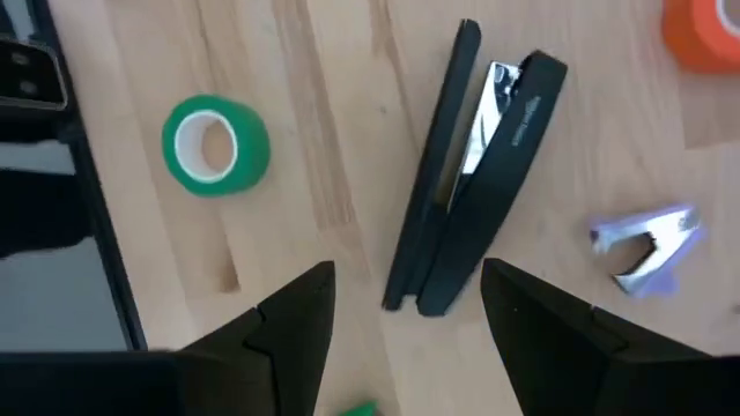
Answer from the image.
(1) Seen from my wrist camera, is the orange tape roll above or below my line, and how far? A rough figure will do. Reply in plain English.
Solution: Nudge it 77mm up.
(2) In this wrist-cam shot, is the orange tape roll on the left or the right side of the fingers? Reply in plain English.
Solution: The answer is right.
(3) How far is the orange tape roll in front of your fingers, counting only the gripper's forward direction? A rough figure will do. Reply in plain English.
Solution: The orange tape roll: 95mm.
(4) fingertips—the black stapler @ (451, 227) distance? A rough figure will do. Reply in plain English.
Solution: Around 93mm, I'd say.
